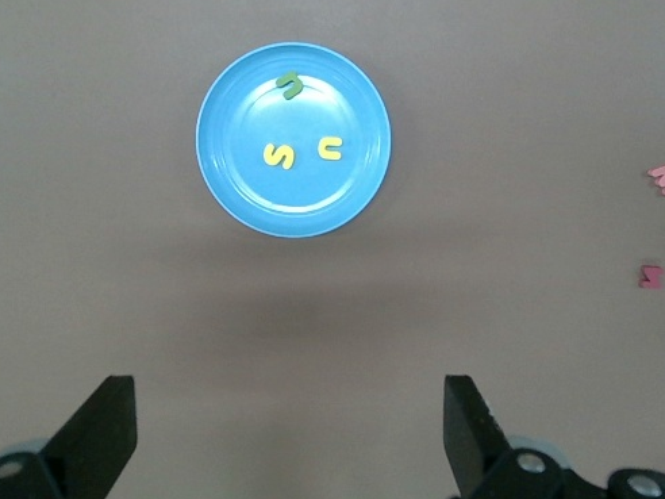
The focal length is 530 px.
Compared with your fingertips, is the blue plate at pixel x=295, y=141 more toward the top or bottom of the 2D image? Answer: Top
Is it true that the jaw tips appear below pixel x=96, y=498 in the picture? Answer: No
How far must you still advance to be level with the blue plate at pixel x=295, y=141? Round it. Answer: Approximately 39 centimeters
